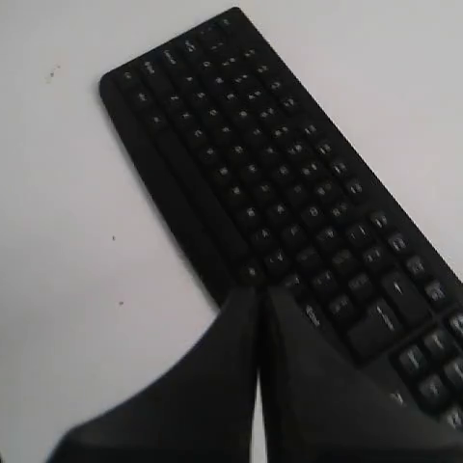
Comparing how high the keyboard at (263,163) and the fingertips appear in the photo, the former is higher.
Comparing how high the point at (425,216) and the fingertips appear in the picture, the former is higher.
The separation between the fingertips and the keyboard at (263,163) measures 24 centimetres.
